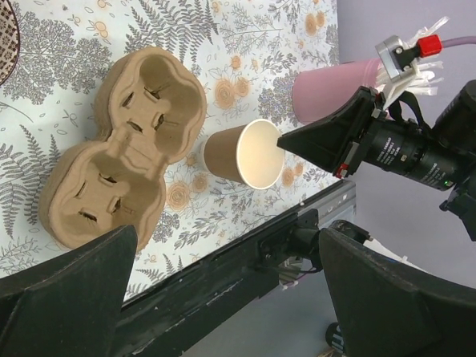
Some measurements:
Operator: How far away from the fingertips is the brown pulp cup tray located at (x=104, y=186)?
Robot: 0.228 m
